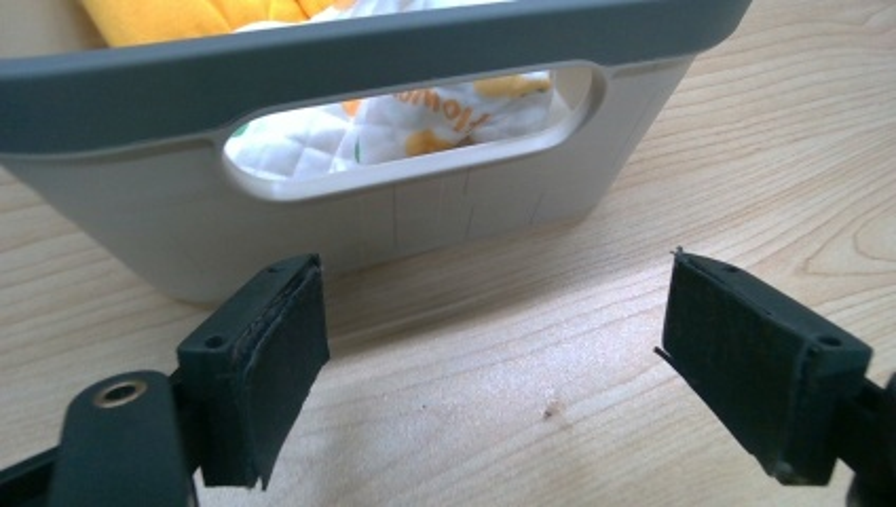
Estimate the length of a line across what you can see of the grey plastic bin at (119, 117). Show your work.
True size ≈ 14.8 cm
Edges: (33, 186), (650, 120)
Apparent size = √((650 - 33)² + (186 - 120)²) = 621 px
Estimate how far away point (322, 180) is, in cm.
11.0
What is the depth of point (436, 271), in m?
0.157
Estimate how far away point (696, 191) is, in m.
0.187
